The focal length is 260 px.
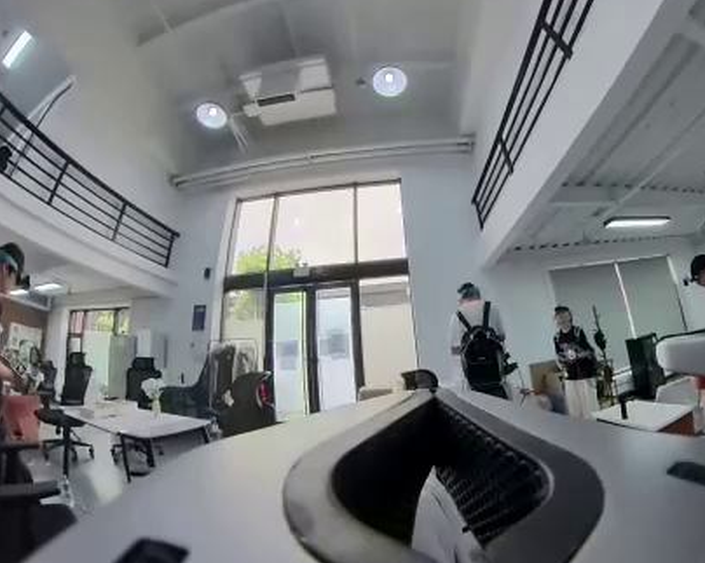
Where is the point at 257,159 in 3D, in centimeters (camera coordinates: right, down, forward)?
(-194.5, -231.4, 493.8)

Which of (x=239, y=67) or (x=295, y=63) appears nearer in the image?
(x=295, y=63)

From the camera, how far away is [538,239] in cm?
338.7

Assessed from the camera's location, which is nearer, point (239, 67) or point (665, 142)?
point (665, 142)

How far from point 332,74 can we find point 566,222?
4644 millimetres

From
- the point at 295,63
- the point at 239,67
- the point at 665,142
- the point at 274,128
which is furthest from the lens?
the point at 274,128

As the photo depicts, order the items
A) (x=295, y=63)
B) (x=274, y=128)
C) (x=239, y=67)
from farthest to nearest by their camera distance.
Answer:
1. (x=274, y=128)
2. (x=239, y=67)
3. (x=295, y=63)

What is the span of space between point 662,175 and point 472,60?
123.31 inches

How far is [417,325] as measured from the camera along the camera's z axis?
407.0 cm

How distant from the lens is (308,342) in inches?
181.53

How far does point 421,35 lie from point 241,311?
564.9 centimetres

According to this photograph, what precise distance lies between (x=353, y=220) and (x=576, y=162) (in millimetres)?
3864

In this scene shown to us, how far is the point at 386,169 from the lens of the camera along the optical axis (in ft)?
15.588

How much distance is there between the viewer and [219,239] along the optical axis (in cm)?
512.5

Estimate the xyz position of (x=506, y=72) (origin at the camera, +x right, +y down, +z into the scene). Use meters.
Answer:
(1.788, -2.689, 2.326)

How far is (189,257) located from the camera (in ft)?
17.030

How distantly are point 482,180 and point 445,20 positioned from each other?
2.695 meters

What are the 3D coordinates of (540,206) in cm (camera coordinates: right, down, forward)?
(184.8, -75.4, 211.2)

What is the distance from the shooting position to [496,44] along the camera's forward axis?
2311 mm

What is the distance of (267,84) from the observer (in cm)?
348.1

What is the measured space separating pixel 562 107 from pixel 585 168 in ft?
2.885

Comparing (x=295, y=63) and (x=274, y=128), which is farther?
(x=274, y=128)

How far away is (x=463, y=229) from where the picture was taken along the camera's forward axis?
4213 millimetres
